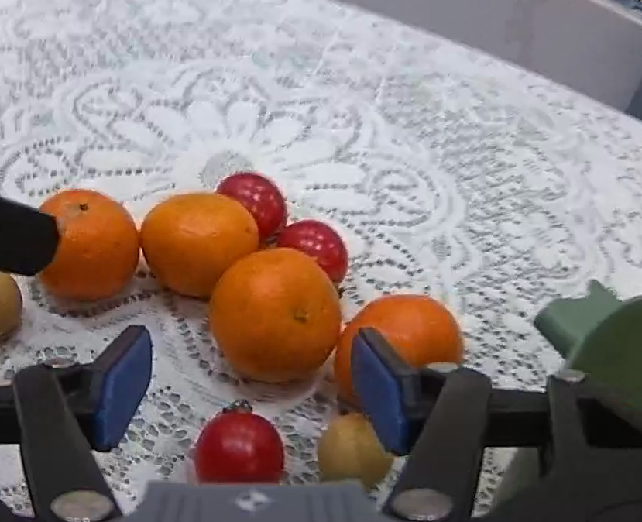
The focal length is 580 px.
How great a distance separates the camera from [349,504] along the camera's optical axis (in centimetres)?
5.8

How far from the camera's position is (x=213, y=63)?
0.369 metres

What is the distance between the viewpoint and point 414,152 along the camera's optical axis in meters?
0.349

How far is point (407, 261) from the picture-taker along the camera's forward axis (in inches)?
11.00

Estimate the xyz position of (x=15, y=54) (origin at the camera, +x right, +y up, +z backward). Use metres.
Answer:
(-0.198, 0.132, -0.323)

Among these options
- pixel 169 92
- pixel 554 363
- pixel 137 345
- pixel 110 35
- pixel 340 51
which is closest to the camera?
pixel 137 345

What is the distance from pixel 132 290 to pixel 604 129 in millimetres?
416

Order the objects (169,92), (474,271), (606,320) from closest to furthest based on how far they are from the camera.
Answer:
(606,320)
(474,271)
(169,92)

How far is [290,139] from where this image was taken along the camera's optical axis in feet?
1.073

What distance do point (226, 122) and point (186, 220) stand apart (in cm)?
12.7

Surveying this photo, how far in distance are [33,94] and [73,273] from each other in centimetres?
16.5

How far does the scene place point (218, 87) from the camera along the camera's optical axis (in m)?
0.346

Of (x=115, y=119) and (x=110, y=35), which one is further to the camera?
(x=110, y=35)

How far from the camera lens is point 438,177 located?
338 millimetres

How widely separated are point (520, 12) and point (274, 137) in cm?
131.7

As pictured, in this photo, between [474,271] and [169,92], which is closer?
[474,271]

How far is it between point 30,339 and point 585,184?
1.168 ft

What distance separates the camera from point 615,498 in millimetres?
56

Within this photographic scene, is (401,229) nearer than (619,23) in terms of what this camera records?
Yes

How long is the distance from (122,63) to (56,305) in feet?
0.656

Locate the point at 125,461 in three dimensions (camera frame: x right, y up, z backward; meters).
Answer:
(-0.063, -0.068, -0.178)

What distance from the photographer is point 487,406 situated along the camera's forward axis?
9.2 centimetres

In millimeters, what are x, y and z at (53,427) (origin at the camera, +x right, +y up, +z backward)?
(-37, -24, -74)
